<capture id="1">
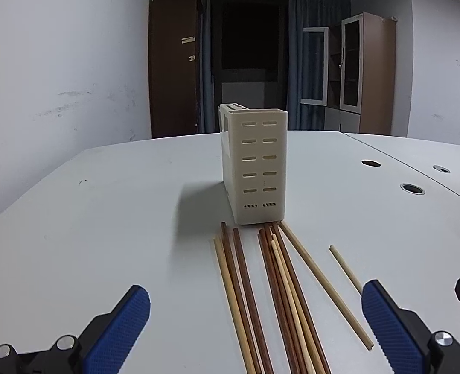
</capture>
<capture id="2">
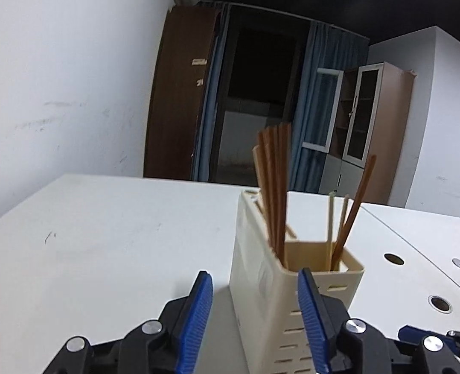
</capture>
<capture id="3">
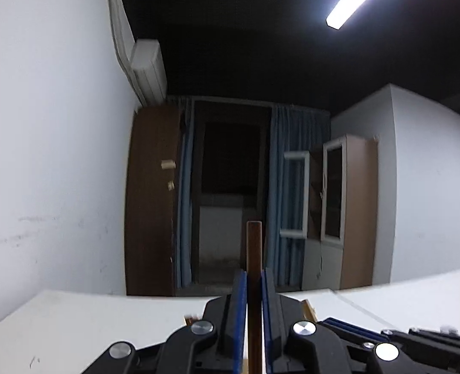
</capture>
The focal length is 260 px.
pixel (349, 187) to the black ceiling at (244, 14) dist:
1.707 metres.
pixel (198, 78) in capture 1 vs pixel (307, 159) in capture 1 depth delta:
1.632 metres.
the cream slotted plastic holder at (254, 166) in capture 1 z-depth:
0.336 metres.
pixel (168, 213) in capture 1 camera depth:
0.423 metres.
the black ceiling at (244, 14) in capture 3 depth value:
1.830 metres.
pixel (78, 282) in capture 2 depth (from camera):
0.343 metres.
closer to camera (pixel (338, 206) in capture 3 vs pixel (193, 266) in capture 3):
Pixel (338, 206) in capture 3.
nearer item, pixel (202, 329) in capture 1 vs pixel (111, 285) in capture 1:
Pixel (202, 329) in capture 1.
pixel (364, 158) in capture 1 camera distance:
0.689 metres.
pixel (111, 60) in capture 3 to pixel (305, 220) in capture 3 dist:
2.360 metres.
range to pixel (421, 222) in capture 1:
0.355 metres.
